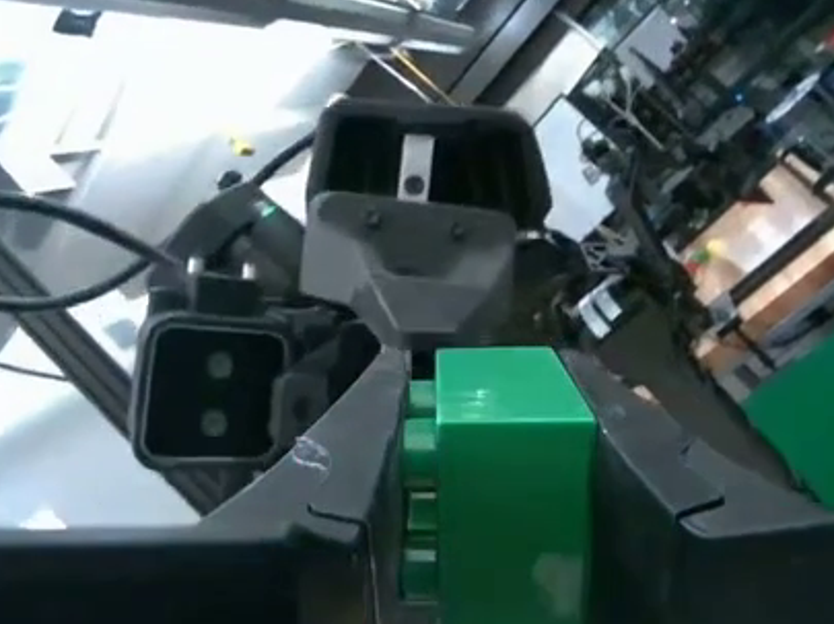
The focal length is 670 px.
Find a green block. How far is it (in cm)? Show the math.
Pixel: (517, 427)
Edges: (437, 499), (589, 499)
Apparent size = 589 − 437 = 152 px
Physical size ≈ 1.9 cm
Distance = focal length × physical size / apparent size = 670 × 1.9 / 152 = 8.4 cm
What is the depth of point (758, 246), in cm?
167.8
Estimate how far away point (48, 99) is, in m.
2.586
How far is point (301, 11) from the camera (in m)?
2.549
